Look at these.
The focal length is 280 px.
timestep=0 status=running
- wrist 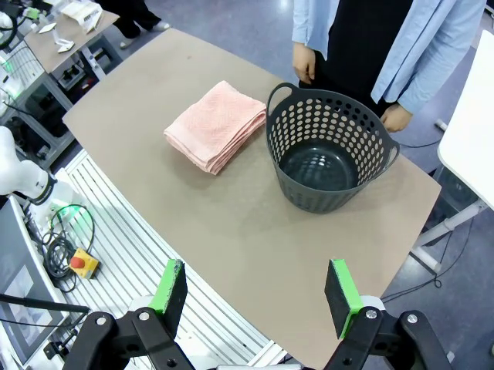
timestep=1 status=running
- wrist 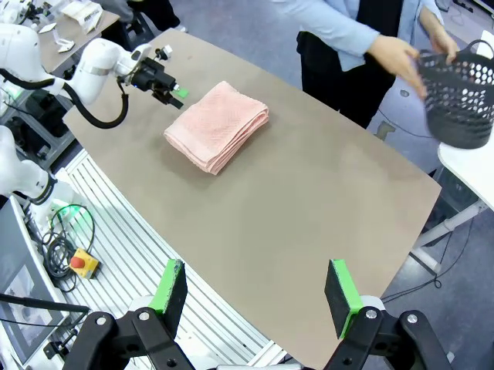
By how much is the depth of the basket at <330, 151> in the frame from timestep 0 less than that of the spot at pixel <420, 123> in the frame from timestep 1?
1.031 meters

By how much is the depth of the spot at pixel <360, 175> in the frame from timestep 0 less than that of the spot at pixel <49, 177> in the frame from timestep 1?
0.165 meters

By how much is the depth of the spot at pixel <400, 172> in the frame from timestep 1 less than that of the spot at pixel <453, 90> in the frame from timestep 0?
1.135 meters

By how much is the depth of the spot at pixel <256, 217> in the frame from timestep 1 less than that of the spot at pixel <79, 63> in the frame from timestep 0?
1.556 meters

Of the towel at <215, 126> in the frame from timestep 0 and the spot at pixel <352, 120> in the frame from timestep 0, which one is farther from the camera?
the towel at <215, 126> in the frame from timestep 0

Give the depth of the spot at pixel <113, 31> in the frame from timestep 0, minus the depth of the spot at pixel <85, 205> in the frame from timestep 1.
1.614 meters

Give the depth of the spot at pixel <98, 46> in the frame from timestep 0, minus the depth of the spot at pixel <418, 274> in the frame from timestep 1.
0.837 meters

